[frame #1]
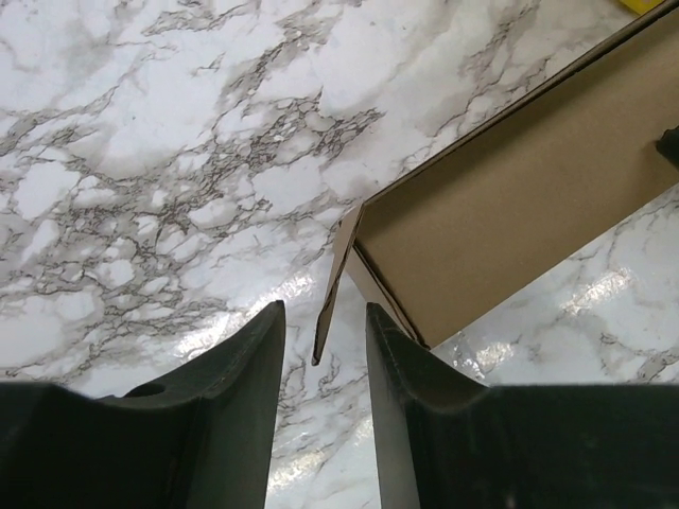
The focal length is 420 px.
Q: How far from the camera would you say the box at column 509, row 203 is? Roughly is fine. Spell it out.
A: sixteen centimetres
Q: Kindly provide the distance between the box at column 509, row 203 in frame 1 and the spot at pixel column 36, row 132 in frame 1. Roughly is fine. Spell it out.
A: thirty-nine centimetres
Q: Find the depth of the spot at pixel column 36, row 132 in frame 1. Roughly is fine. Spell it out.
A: thirty-five centimetres
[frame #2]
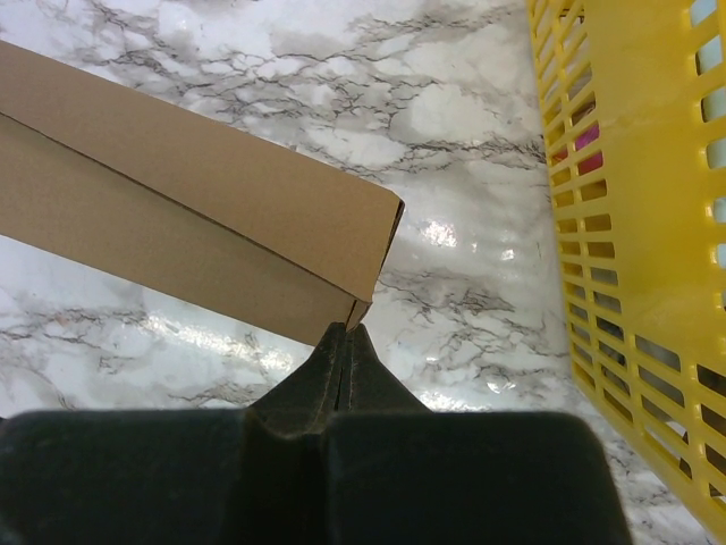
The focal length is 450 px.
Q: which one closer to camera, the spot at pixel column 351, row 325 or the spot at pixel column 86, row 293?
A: the spot at pixel column 351, row 325
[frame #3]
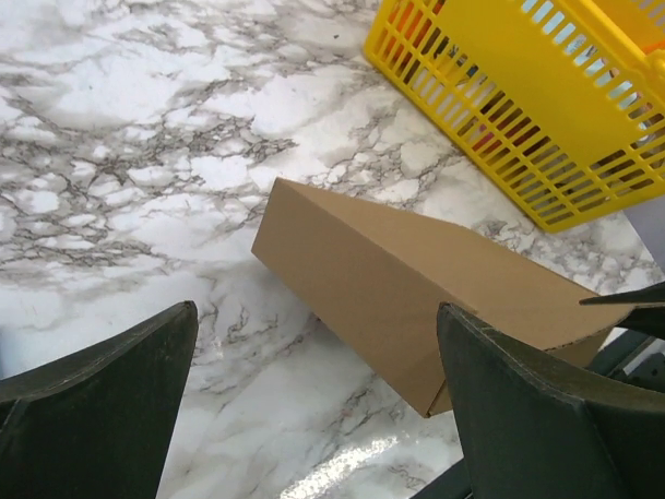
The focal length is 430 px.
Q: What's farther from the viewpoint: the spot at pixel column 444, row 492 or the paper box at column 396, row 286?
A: the spot at pixel column 444, row 492
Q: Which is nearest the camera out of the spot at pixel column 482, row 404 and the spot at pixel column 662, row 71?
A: the spot at pixel column 482, row 404
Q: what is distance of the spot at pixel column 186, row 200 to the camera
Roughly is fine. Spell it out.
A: forty-one centimetres
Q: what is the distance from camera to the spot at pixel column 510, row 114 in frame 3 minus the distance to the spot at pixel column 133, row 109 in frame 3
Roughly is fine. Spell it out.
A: ten centimetres
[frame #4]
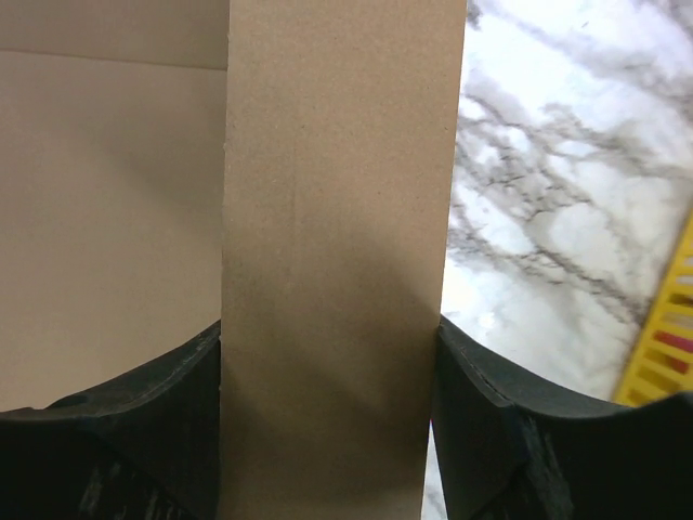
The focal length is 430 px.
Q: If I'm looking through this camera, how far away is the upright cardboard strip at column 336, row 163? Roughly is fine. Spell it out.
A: eleven centimetres
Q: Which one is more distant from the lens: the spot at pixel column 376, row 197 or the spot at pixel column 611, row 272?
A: the spot at pixel column 611, row 272
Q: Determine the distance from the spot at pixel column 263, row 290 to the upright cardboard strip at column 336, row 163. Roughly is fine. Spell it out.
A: four centimetres
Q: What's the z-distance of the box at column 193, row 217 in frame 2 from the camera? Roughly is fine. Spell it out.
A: sixteen centimetres
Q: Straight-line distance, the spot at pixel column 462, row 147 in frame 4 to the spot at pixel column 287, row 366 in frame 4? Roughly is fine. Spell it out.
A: twenty-four centimetres
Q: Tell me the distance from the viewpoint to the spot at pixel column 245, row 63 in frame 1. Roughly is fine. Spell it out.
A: thirty-six centimetres
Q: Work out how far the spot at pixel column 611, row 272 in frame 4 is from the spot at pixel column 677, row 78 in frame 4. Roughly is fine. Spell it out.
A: fifteen centimetres
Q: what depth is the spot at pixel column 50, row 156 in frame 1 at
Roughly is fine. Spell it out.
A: thirty-five centimetres
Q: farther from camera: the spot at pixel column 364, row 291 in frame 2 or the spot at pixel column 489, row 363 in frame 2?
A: the spot at pixel column 489, row 363 in frame 2
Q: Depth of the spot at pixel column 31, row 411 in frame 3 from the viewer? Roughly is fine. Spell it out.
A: seven centimetres
